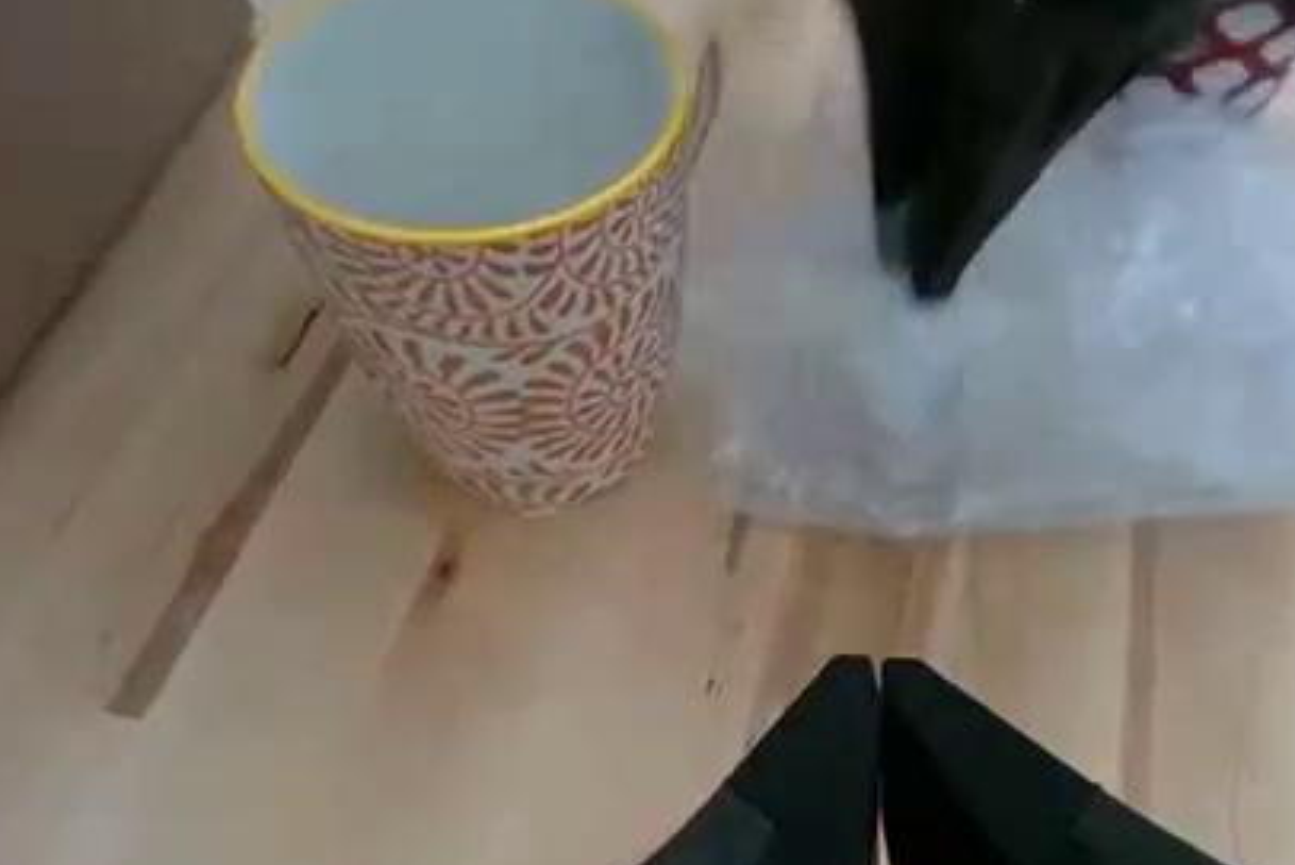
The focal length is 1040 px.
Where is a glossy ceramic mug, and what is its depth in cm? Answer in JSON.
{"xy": [470, 129], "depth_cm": 21.7}
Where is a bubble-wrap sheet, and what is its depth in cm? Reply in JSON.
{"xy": [1283, 311], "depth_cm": 31.4}
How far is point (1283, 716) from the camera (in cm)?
25.5
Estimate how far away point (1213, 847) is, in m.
0.235
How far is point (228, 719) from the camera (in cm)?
23.0
